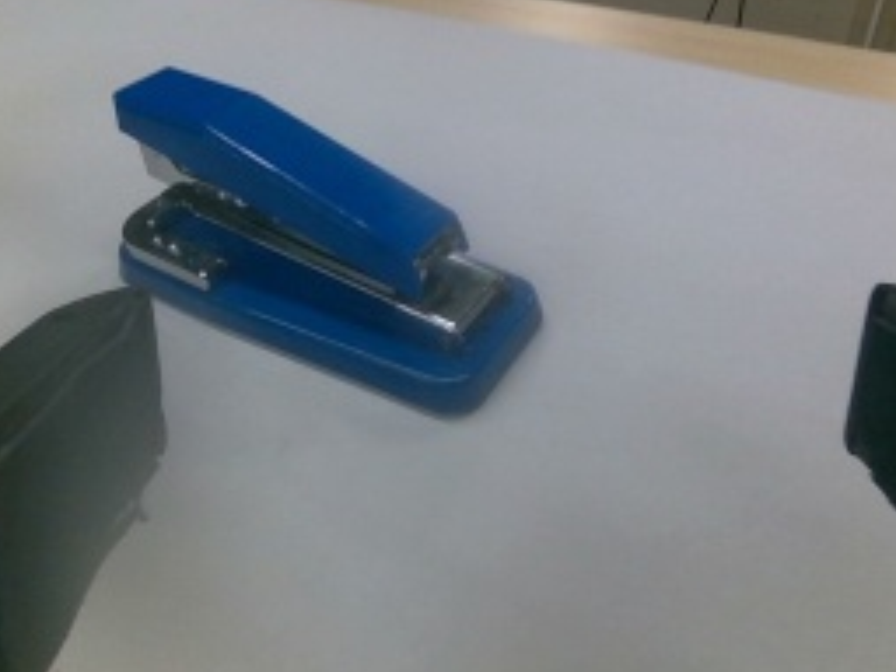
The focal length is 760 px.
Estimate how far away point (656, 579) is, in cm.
15.6
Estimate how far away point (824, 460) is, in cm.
17.6
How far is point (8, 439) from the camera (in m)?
0.063
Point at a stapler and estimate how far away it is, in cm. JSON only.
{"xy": [292, 243], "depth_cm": 21.6}
